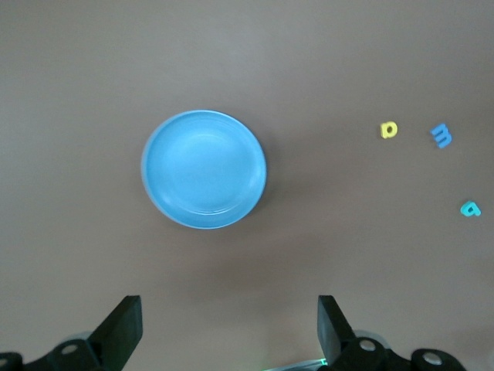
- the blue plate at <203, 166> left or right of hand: left
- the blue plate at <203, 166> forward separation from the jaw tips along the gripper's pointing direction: 33.7 cm
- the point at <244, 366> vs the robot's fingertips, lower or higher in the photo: lower
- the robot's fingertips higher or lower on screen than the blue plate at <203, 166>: lower
